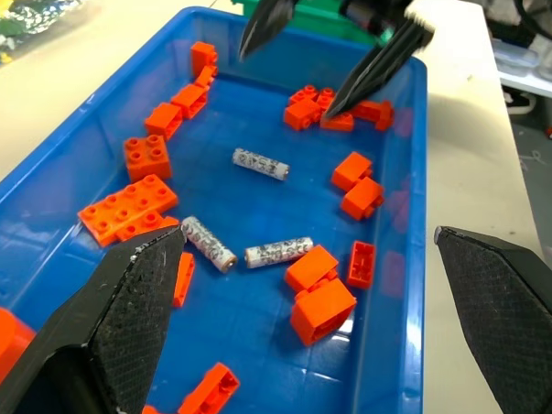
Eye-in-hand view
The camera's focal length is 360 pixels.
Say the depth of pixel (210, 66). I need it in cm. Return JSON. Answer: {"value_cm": 35.9}
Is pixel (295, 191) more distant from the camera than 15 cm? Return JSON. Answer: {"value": true}
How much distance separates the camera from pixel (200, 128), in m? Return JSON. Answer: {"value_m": 0.325}
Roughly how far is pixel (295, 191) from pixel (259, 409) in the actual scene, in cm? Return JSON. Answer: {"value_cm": 15.7}
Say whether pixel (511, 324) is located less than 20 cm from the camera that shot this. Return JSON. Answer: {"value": true}
